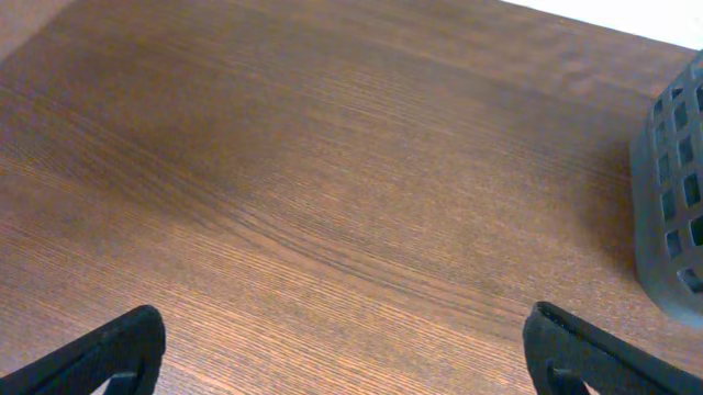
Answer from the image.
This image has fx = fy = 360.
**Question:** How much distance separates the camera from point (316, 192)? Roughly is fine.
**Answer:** 322 mm

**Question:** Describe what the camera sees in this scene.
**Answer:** A brown wood-grain surface fills most of the view, with a bright white area in the top right corner. A dark grey object with a grid of holes is partly visible at the right edge. Two dark gripper fingers reach in from the bottom corners.

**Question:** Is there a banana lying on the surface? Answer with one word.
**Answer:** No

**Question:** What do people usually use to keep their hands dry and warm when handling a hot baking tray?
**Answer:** Oven mitts

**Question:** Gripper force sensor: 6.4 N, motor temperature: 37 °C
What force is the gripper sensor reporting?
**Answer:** The gripper force sensor reports 6.4 N.

